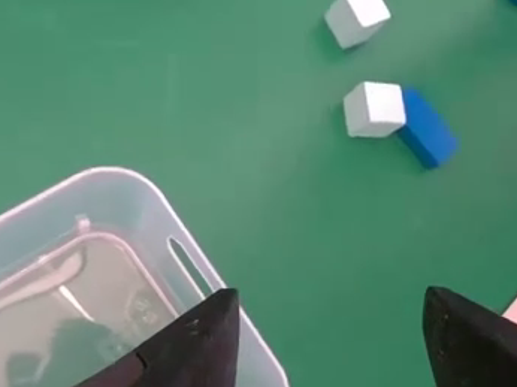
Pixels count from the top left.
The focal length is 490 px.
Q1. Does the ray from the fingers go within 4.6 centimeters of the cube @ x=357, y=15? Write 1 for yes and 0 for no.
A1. 0

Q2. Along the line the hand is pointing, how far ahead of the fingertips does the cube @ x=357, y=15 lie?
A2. ~27.0 centimeters

